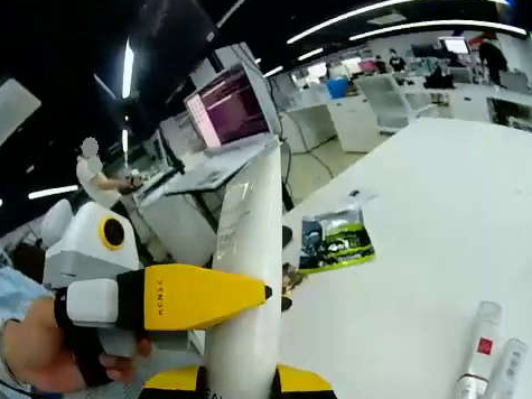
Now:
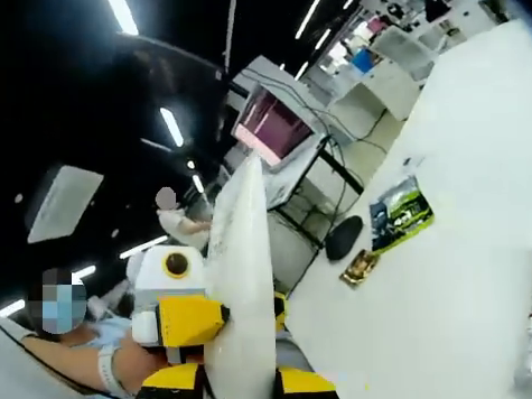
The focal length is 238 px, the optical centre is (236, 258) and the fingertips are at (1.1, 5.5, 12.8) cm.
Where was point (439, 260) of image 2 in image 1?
[373, 300]
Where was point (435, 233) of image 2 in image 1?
[371, 271]
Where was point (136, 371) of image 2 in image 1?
[29, 355]
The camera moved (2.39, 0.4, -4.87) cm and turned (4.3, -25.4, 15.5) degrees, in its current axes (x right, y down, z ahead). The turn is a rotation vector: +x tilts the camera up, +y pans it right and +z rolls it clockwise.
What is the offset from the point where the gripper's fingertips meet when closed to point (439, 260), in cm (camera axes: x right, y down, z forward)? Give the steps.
In image 1: (373, 300)
Lens distortion: too large to triangulate
Estimated depth ≈ 19.3 cm
Right of the camera ≈ 22.6 cm
Down from the camera ≈ 0.2 cm
Offset = (right, down, depth) − fingertips = (22.6, 0.2, 19.3) − (1.1, 5.5, 12.8) = (21.5, -5.3, 6.5) cm
Is that point where the fingertips would close? no
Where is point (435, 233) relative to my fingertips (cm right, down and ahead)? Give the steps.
In image 1: (371, 271)
Lens distortion: too large to triangulate
Estimated depth ≈ 21.7 cm
Right of the camera ≈ 24.6 cm
Down from the camera ≈ -3.1 cm
Offset = (right, down, depth) − fingertips = (24.6, -3.1, 21.7) − (1.1, 5.5, 12.8) = (23.5, -8.6, 8.9) cm
Is that point where the fingertips would close? no
